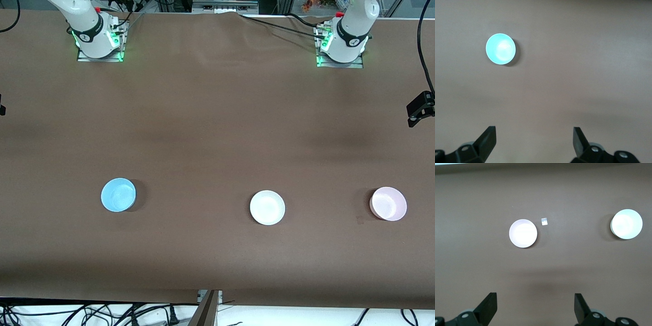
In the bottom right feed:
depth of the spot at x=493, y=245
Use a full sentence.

Looking through the camera, the spot at x=493, y=245 is about 0.60 m away.

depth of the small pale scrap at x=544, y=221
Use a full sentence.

Looking through the camera, the small pale scrap at x=544, y=221 is about 0.59 m away.

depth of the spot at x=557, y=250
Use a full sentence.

Looking through the camera, the spot at x=557, y=250 is about 0.58 m away.

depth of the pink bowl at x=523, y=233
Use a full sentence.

Looking through the camera, the pink bowl at x=523, y=233 is about 0.59 m away.

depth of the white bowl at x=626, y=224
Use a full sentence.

Looking through the camera, the white bowl at x=626, y=224 is about 0.55 m away.

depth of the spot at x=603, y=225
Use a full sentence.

Looking through the camera, the spot at x=603, y=225 is about 0.57 m away.

